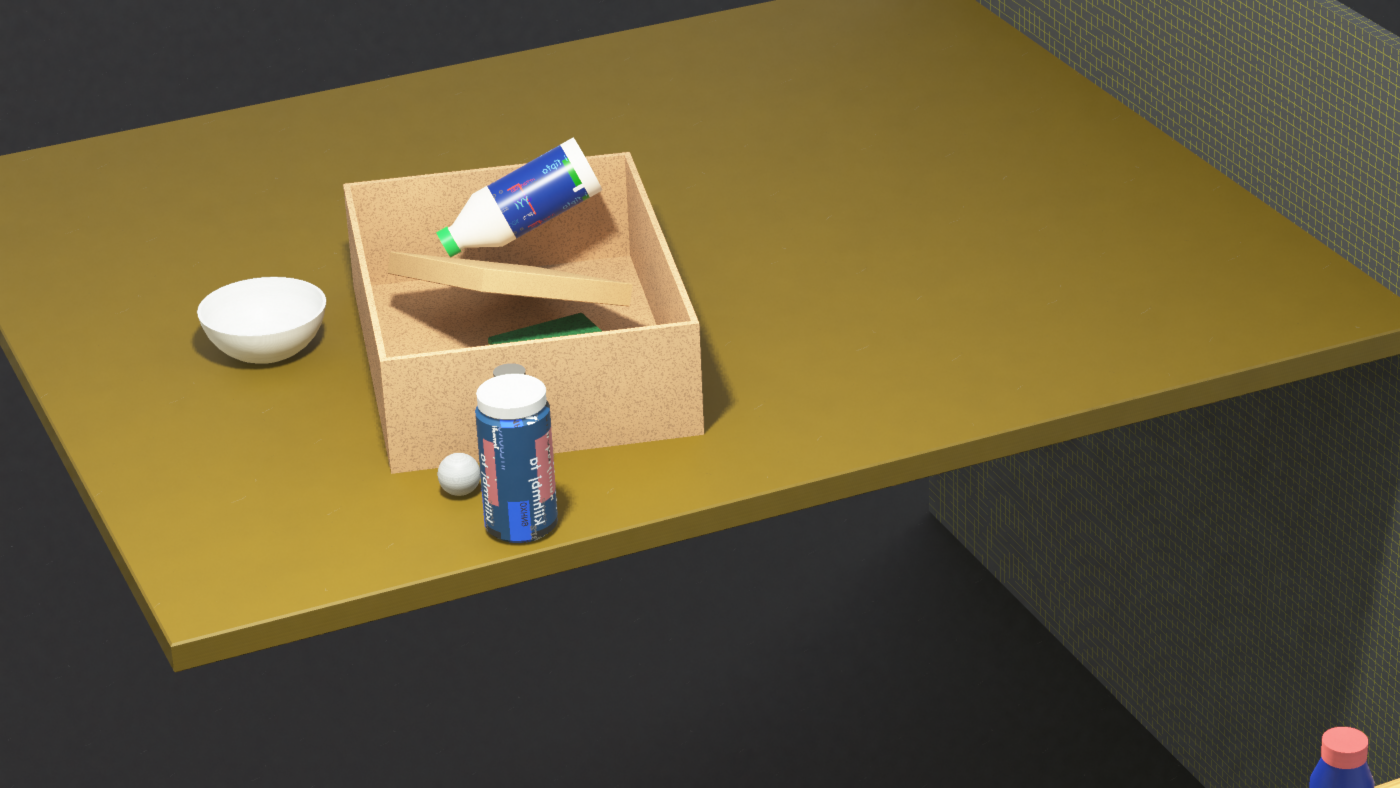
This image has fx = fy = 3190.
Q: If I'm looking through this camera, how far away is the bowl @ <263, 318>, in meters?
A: Around 3.27m
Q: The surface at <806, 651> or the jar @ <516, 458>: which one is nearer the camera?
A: The jar @ <516, 458>
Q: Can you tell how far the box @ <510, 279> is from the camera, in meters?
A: Around 3.09m
